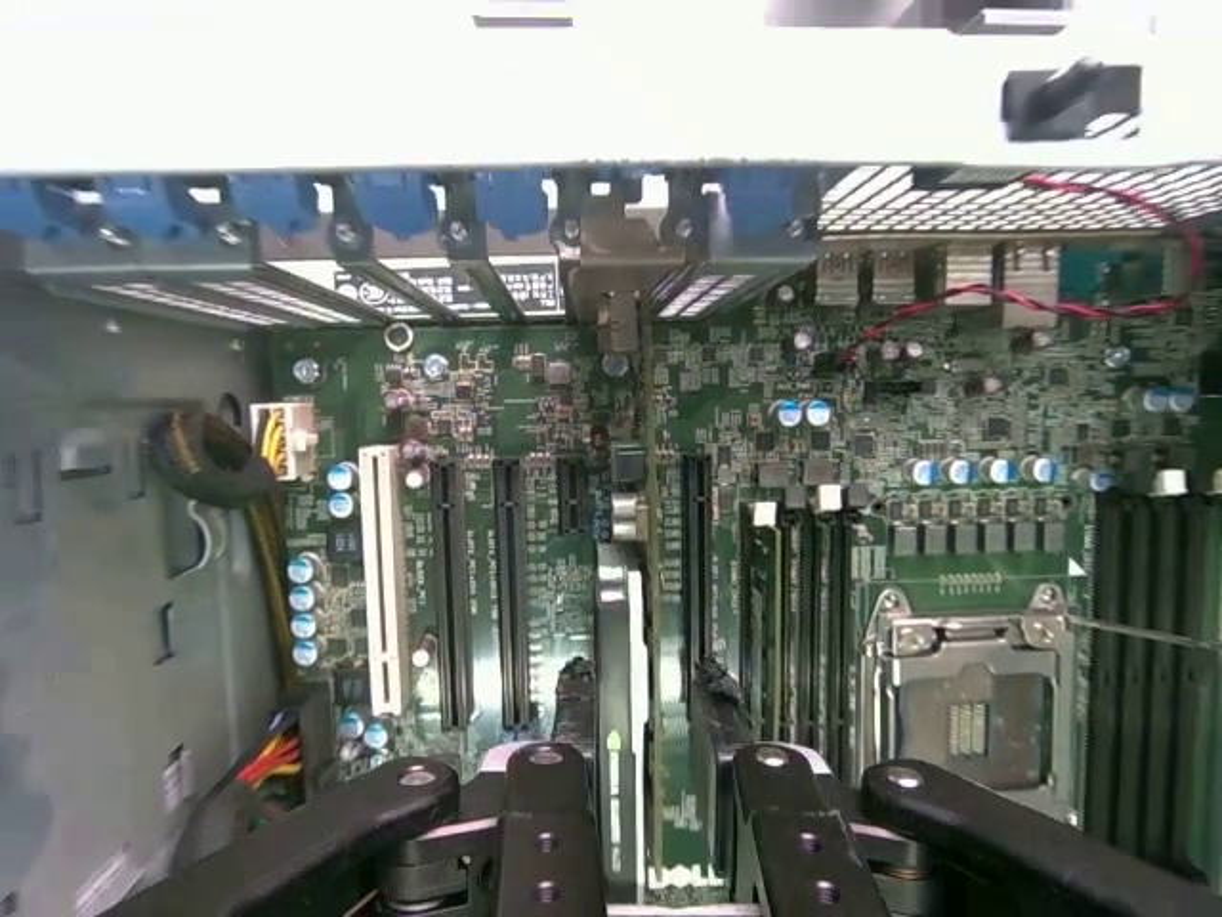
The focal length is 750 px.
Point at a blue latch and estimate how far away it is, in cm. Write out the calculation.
Pixel: (401, 199)
Edge pixels: (360, 206), (435, 203)
Size in the image = sqrt((435 - 360)^2 + (206 - 203)^2) = 75 px
Actual size ≈ 1.2 cm
Depth = focal length * actual size / size in the image = 750 * 1.2 / 75 = 12.0 cm
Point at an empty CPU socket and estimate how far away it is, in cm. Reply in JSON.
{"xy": [974, 698], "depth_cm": 26.0}
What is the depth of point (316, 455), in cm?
24.3
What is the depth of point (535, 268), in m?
0.153
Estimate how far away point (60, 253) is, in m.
0.133
